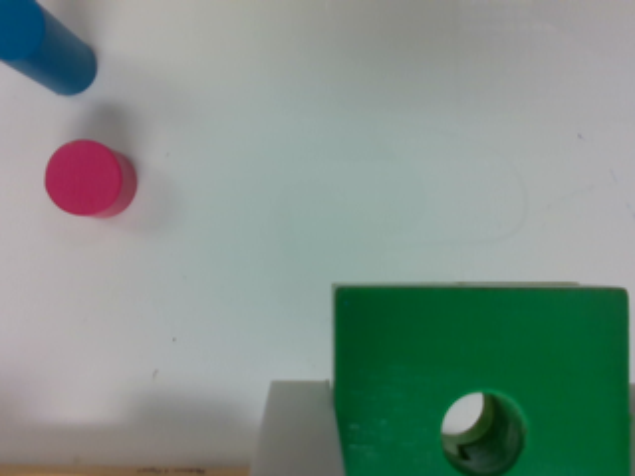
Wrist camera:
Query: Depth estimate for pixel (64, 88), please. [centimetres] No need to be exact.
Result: 29 cm or so.
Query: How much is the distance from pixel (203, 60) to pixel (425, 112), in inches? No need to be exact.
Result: Around 4 in.
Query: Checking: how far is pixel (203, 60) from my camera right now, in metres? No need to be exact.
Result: About 0.30 m.
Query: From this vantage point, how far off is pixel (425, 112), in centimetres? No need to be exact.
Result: That's 31 cm.
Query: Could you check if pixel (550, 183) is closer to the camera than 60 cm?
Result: yes
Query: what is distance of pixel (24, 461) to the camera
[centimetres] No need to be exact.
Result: About 30 cm from the camera.
